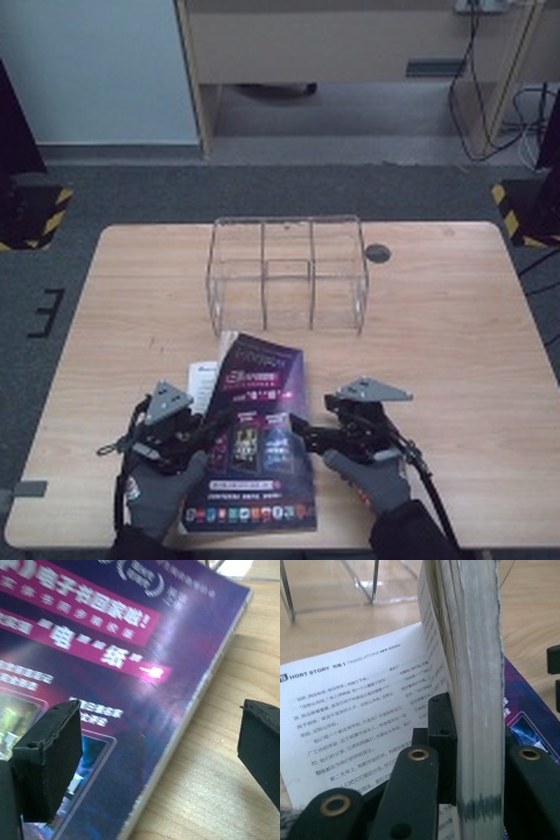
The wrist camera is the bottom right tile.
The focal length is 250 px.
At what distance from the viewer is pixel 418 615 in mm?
267

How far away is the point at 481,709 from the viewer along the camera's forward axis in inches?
2.65

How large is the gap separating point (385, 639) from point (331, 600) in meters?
0.07

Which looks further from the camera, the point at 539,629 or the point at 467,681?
the point at 539,629

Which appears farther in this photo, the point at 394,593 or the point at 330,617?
the point at 394,593

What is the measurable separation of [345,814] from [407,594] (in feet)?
0.90

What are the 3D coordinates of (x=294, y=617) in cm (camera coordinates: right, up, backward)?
(-10.7, 7.1, -22.0)

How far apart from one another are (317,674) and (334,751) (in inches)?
2.50

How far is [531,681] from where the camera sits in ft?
0.78

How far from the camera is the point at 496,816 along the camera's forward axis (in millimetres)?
65

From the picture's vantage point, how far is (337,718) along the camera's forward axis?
0.18 meters

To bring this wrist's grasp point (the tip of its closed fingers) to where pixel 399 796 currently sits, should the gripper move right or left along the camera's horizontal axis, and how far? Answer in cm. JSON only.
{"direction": "left", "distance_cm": 2.0}

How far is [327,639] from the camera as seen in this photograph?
0.22 meters

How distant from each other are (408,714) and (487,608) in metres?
0.13

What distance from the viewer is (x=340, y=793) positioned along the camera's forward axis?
0.06m

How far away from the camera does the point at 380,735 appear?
0.18m

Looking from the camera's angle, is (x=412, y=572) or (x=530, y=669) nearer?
(x=530, y=669)

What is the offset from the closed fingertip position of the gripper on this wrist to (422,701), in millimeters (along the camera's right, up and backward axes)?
(-13, 5, -87)

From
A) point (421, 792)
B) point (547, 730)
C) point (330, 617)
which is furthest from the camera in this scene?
point (330, 617)

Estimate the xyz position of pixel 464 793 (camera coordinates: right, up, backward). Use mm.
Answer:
(12, -25, -67)

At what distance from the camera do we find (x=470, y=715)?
0.222ft

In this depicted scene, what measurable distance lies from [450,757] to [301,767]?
11.8 centimetres

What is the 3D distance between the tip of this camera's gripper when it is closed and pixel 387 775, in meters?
0.08

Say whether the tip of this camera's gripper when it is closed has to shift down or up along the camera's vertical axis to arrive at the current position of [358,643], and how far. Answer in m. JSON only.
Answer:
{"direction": "up", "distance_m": 0.056}

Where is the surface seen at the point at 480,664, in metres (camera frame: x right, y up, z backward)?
(0.016, 0.010, -0.067)

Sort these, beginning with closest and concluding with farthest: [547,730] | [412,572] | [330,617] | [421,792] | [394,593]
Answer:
1. [421,792]
2. [547,730]
3. [330,617]
4. [394,593]
5. [412,572]

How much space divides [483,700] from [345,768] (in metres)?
0.12
